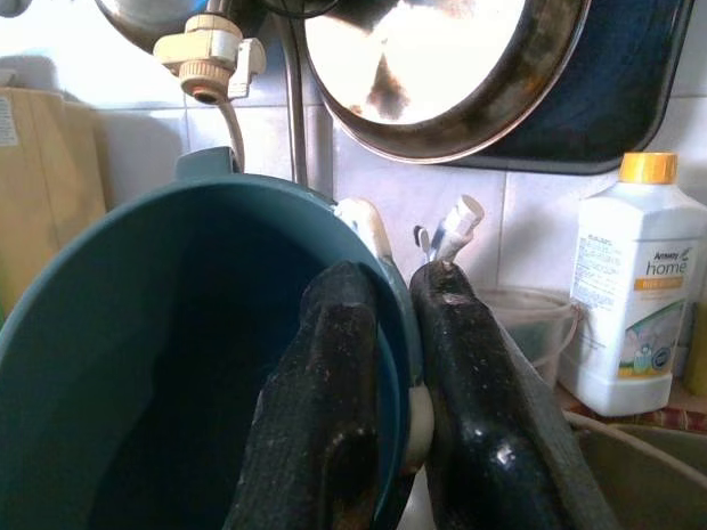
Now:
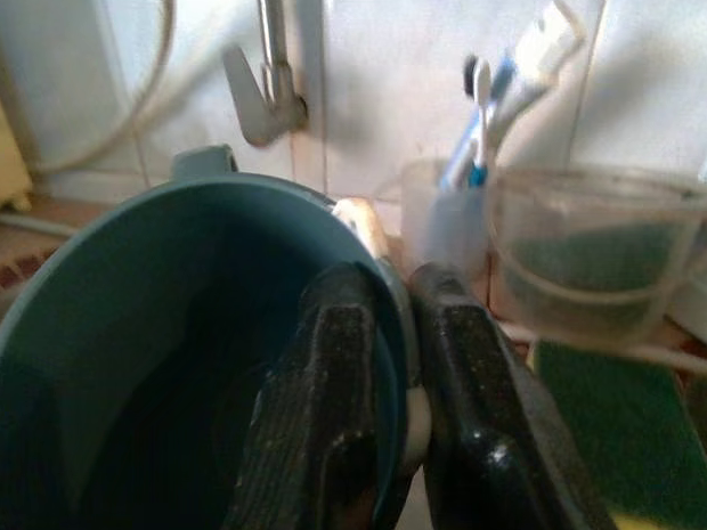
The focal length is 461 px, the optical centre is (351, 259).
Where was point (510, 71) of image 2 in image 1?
[442, 233]
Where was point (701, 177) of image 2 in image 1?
[571, 294]
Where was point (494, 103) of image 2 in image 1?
[434, 250]
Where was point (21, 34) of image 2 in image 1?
[130, 198]
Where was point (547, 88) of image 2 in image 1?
[467, 241]
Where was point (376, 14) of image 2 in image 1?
[366, 191]
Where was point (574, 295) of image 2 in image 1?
hidden
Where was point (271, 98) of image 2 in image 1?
hidden
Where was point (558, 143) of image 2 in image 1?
[489, 271]
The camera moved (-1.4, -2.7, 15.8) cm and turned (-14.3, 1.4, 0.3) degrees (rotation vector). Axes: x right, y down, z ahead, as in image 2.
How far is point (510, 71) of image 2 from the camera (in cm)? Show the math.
In image 1: (442, 233)
Lens distortion: small
Without the rotation = (442, 233) rotated by (14.3, -1.4, -0.3) degrees = (434, 113)
Shift in x = 434 - 510 = -76 px
Pixels from centre = 434 - 351 = 83 px
Depth = (focal length × move right - pixels from centre × move ahead) / shift = (461 × (-1.4) - 83 × 15.8) / (-76) = (-645.4 - 1311.4) / (-76) = -1956.8 / (-76) = 25.7 cm
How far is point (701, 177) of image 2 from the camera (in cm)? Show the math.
In image 1: (571, 294)
Lens distortion: small
Without the rotation = (571, 294) rotated by (14.3, -1.4, -0.3) degrees = (560, 177)
Shift in x = 560 - 701 = -141 px
Pixels from centre = 560 - 351 = 209 px
Depth = (focal length × move right - pixels from centre × move ahead) / shift = (461 × (-1.4) - 209 × 15.8) / (-141) = (-645.4 - 3302.2) / (-141) = -3947.6 / (-141) = 28.0 cm
